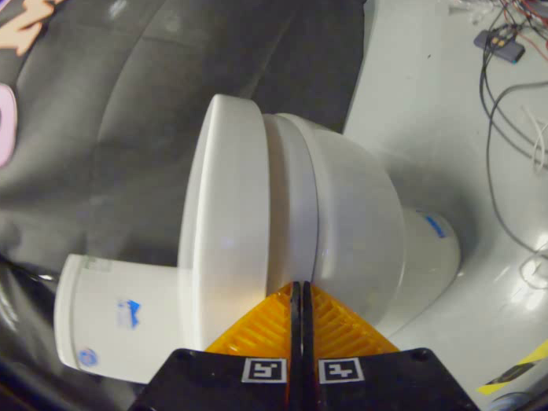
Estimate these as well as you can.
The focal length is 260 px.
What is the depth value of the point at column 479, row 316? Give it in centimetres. Roughly 30.4 centimetres.
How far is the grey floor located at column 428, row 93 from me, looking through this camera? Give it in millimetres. I'd estimate 472 millimetres.
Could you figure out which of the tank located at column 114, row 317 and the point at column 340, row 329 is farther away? My answer is the tank located at column 114, row 317.
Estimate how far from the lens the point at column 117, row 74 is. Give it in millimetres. Looks like 460 millimetres.
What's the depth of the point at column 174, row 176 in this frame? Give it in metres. 0.638 metres.
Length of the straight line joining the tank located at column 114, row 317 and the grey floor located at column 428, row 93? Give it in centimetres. Estimated: 85.4 centimetres.
